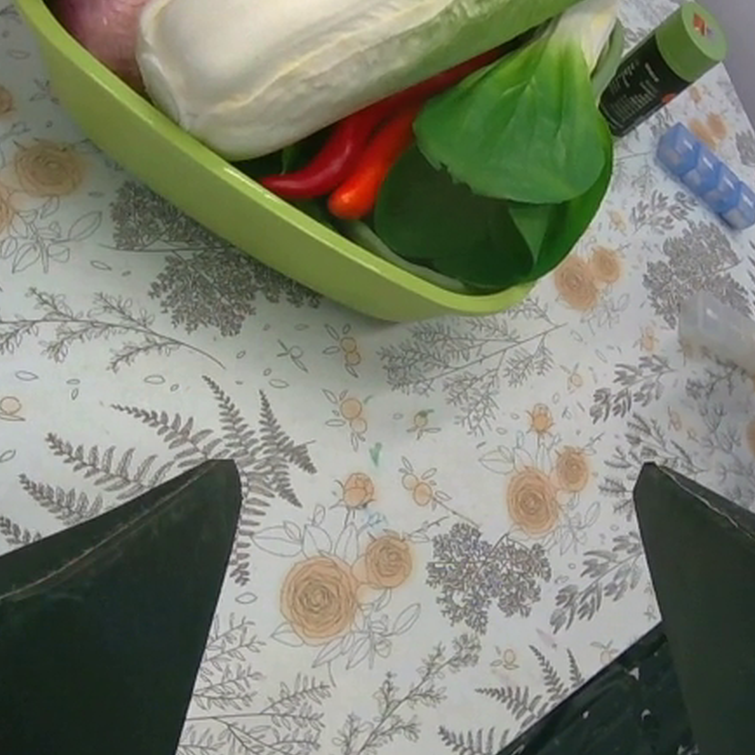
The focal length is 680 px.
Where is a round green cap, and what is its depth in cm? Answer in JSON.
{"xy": [691, 40], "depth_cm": 47.4}
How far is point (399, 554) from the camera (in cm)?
35.7
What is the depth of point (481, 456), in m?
0.403
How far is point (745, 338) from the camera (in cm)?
56.4
